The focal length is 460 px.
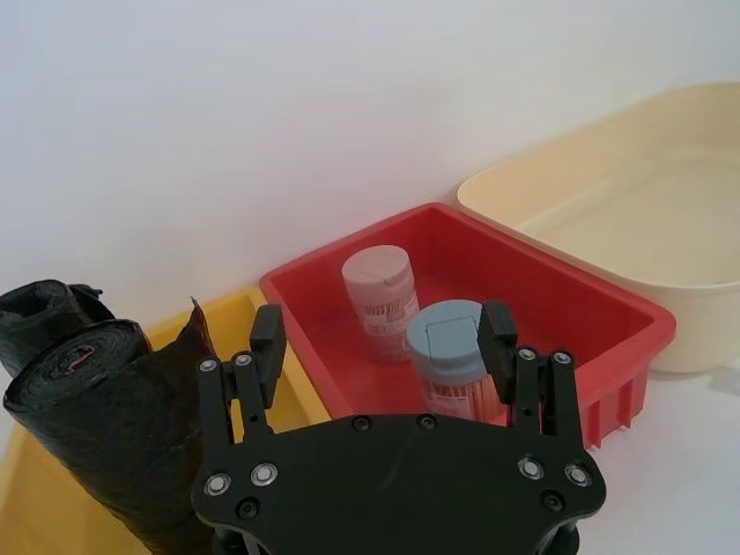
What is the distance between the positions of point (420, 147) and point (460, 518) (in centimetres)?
37.3

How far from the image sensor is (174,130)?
325 millimetres

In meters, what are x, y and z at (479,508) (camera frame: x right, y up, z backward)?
(0.025, -0.052, -0.103)

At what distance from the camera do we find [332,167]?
39.4 centimetres

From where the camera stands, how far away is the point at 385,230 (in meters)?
0.435

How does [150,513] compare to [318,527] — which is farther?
[150,513]

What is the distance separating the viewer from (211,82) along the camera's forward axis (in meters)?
0.323

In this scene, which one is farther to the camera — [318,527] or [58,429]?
[58,429]

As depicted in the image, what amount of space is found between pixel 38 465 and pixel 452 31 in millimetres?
467

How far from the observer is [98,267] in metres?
0.347

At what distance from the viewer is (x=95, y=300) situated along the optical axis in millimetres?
250

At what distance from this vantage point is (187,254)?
373 mm

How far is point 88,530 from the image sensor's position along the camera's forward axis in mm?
311

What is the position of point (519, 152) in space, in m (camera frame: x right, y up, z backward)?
(0.164, 0.138, -0.493)

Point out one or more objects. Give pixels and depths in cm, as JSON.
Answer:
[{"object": "bag", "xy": [41, 310], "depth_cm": 23.5}]

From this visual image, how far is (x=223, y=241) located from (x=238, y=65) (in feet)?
0.449

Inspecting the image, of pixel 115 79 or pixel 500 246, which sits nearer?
pixel 115 79

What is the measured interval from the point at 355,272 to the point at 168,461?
200mm
